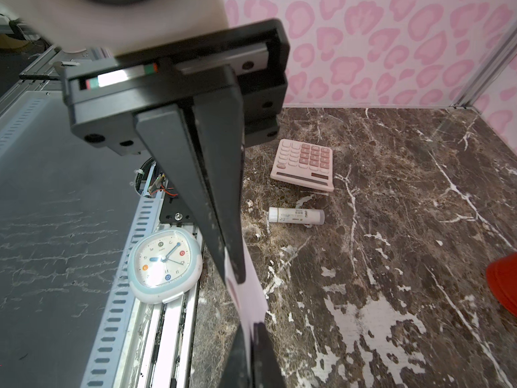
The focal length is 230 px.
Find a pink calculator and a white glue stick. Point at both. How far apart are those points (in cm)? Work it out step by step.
Pink calculator: pixel (302, 166), depth ≈ 45.6 cm
White glue stick: pixel (279, 215), depth ≈ 39.5 cm
Gap across the image ≈ 10.1 cm
Depth gap = 45.6 − 39.5 = 6.1 cm
Total distance = √(gap across the image² + depth gap²) = √(10.1² + 6.1²) = 11.8 cm
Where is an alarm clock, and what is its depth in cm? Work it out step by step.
Pixel: (166, 258)
Edges: (150, 234), (178, 297)
Apparent span = √((178 − 150)² + (297 − 234)²) = 69 px
Real span ≈ 9.9 cm
Distance = focal length × real span ÷ apparent span = 230 × 9.9 ÷ 69 = 33.0 cm
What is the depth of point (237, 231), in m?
0.098
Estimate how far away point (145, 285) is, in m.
0.312
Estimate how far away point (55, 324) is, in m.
0.315
